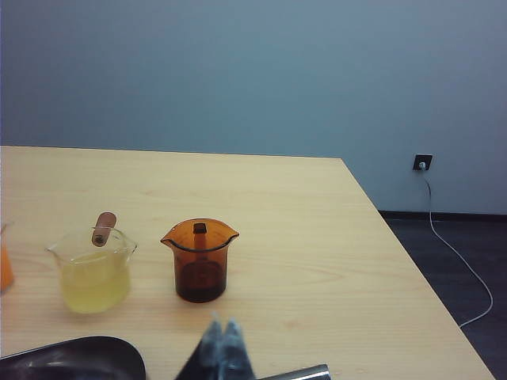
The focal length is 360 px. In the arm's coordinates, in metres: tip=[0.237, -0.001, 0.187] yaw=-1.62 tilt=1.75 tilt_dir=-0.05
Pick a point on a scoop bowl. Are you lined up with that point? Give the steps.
Scoop bowl: at (79, 361)
Where the gripper would land if lowered vertically: below the picture
Error right in the picture ≈ -0.100 m
Error up in the picture ≈ 0.096 m
Picture right, in the arm's axes = (cos(yaw), sin(yaw)) = (cos(-1.62), sin(-1.62)) = (-0.049, -0.999)
Picture up, in the arm's axes = (-sin(yaw), cos(yaw)) = (0.999, -0.049)
Move = error right × picture right + error up × picture up = -0.100 × (-0.049, -0.999) + 0.096 × (0.999, -0.049) = (0.101, 0.095) m
Goal = tip + move = (0.237, -0.001) + (0.101, 0.095) = (0.338, 0.094) m
Length of the move = √(0.101² + 0.095²) = 0.139 m
Lined up (within 0.02 m)? 0.139 ≥ 0.02, so no
